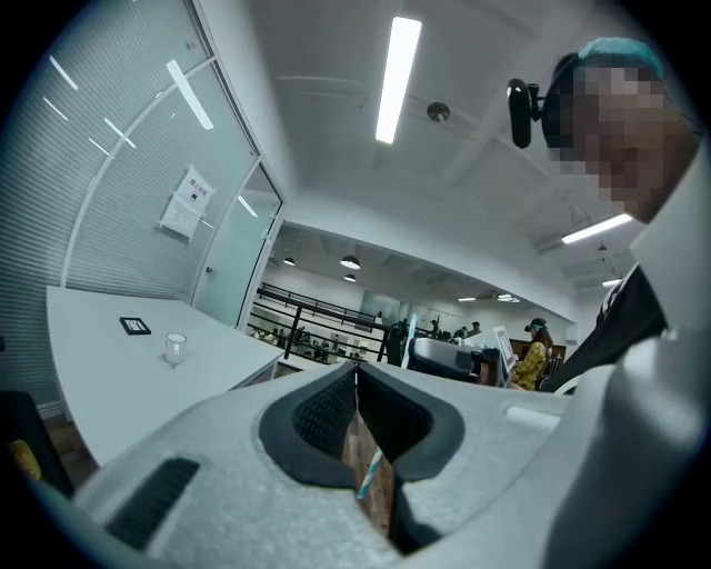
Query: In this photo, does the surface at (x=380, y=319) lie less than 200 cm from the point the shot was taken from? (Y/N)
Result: N
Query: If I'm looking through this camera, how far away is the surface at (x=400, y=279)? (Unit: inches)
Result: 180.3 in
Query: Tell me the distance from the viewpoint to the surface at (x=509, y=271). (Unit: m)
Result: 2.680 m
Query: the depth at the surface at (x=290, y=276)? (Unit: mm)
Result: 4346 mm
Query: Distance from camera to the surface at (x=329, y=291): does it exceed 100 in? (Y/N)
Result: Y
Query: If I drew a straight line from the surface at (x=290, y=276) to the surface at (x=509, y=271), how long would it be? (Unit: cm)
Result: 514.5 cm
